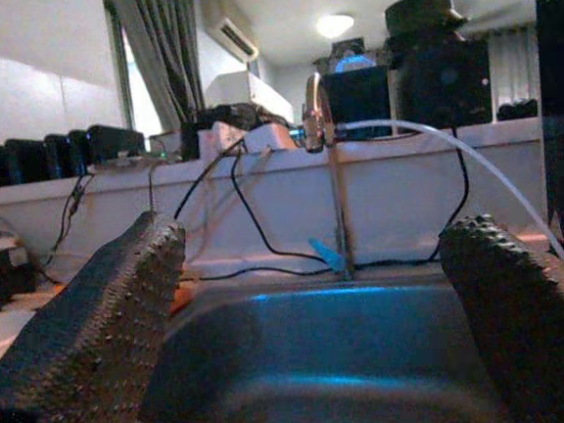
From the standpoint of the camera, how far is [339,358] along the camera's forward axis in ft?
1.99

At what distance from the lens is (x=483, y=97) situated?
25.25 inches

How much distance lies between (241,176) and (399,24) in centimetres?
42.3

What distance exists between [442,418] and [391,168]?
1.198 feet

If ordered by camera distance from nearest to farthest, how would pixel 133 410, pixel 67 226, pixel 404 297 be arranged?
pixel 133 410, pixel 404 297, pixel 67 226

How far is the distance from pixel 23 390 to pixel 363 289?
1.887 ft

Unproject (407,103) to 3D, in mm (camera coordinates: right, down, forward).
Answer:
(225, -195, 697)

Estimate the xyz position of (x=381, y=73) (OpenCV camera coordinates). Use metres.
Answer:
(0.186, -0.258, 0.728)

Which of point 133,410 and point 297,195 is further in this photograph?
point 297,195

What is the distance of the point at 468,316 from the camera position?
91 mm

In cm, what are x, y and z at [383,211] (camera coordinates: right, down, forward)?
(16.9, -0.1, 65.6)

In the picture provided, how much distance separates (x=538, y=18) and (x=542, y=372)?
0.57 m

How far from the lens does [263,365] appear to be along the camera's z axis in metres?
0.63

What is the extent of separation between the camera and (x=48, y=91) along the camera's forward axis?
1156mm

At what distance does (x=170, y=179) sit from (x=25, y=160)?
15.41 inches

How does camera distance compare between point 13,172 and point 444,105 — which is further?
point 13,172

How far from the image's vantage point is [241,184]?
695mm

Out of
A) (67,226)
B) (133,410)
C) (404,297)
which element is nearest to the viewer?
(133,410)

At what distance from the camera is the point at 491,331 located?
0.268ft

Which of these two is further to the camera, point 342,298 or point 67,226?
point 67,226

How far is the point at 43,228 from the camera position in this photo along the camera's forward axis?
0.83 meters

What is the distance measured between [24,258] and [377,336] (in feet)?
2.29

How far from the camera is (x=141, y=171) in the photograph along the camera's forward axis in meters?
0.73
